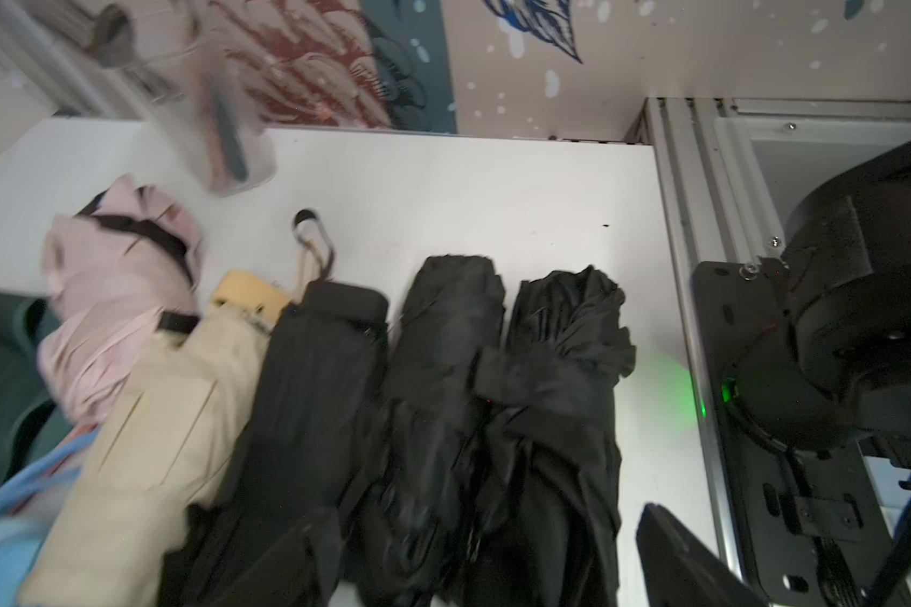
1. Give the horizontal offset in the image from the fingertips to the slim black umbrella seen at (x=539, y=573). Tell me briefly.
Something like 20 millimeters right.
2. Would the slim black umbrella seen at (x=539, y=573) remain out ahead of the end effector after it moves 8.8 millimeters forward?
yes
3. Report the slim black umbrella seen at (x=539, y=573)'s offset above or below the gripper's aim line in the gripper frame. Tell me briefly.
Estimate: 60 millimeters down.
